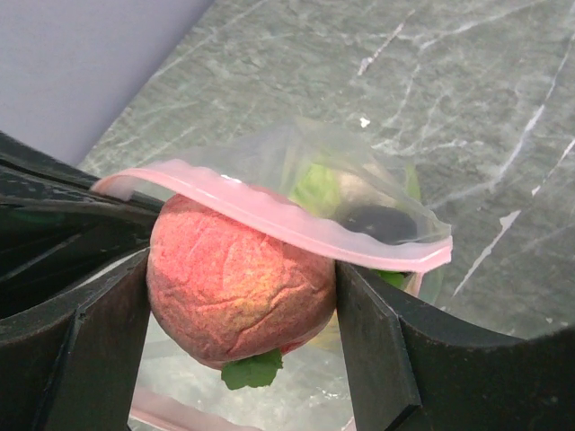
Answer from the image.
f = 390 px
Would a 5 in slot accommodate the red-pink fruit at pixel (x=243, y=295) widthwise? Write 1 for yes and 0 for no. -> 1
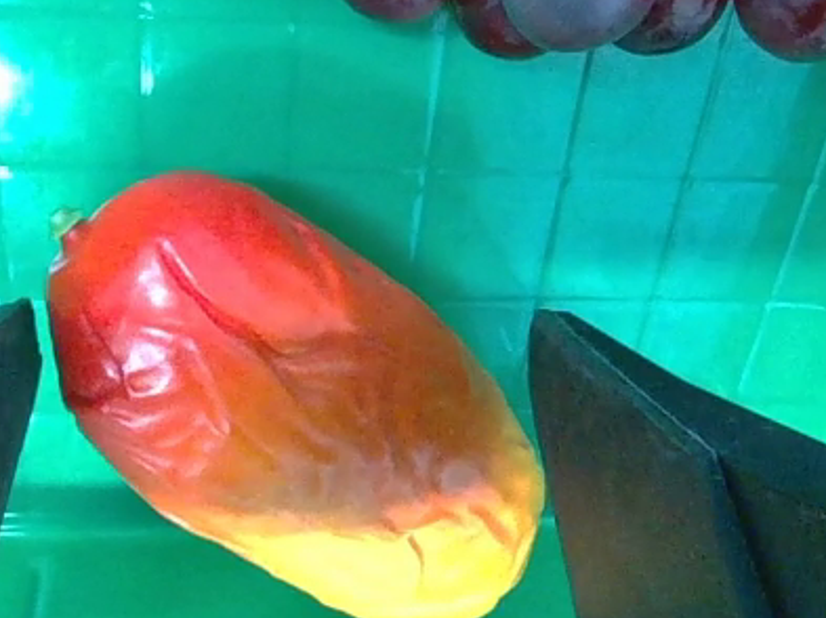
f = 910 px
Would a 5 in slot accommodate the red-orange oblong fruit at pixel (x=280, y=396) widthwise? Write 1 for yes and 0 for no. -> 1
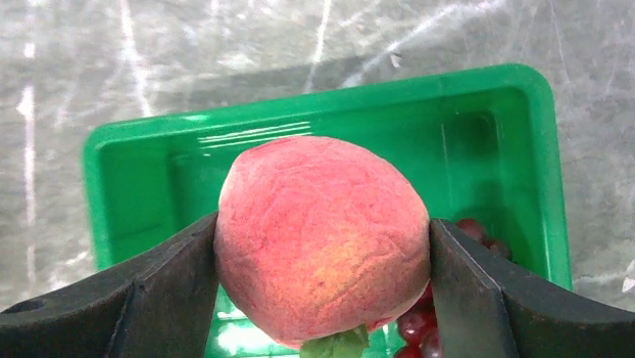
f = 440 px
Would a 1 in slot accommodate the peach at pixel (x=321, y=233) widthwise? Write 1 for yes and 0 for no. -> 0
